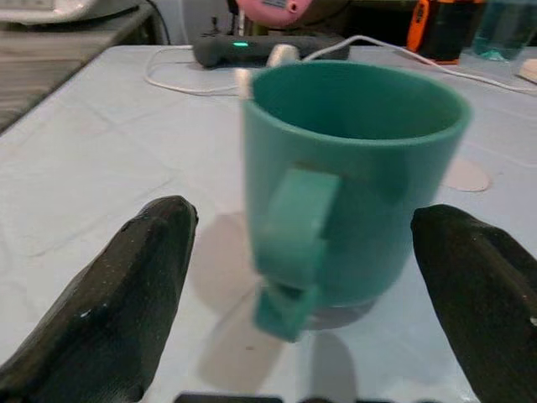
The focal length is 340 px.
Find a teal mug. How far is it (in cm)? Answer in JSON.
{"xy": [357, 180], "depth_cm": 9.6}
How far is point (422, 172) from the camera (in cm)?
9.8
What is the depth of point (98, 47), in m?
0.503
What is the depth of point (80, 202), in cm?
21.8
